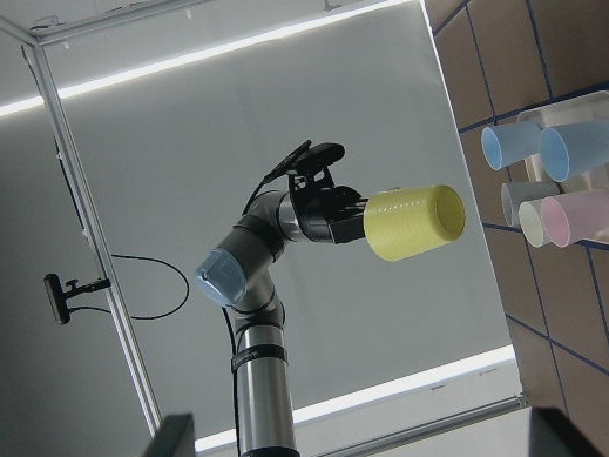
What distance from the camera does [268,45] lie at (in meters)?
1.884

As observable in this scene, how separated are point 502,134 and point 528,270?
369mm

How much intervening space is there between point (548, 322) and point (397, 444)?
57.2cm

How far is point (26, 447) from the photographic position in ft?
7.058

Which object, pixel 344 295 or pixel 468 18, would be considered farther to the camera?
pixel 344 295

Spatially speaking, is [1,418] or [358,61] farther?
[1,418]

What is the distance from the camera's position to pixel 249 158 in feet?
6.363

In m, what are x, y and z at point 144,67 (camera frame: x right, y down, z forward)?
(-0.544, -0.549, 1.875)

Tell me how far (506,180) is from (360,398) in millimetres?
1167

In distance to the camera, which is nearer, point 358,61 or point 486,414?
point 486,414

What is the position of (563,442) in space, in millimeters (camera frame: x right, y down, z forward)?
(60, 49, 124)

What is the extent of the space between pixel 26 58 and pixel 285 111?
0.861 meters

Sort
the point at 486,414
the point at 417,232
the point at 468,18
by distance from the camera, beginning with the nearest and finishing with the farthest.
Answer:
the point at 417,232 → the point at 468,18 → the point at 486,414

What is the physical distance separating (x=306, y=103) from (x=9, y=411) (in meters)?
1.634

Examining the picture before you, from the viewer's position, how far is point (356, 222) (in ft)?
2.205

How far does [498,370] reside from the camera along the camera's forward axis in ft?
6.562

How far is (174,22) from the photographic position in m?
1.845

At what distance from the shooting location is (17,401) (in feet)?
6.973

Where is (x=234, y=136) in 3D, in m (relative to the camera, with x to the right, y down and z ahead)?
(-0.247, -0.322, 1.926)

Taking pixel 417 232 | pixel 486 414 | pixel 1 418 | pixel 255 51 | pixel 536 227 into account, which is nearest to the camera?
pixel 417 232

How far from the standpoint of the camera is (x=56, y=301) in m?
1.284

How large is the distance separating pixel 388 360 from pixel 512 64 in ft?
4.270

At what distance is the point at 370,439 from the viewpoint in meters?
1.476
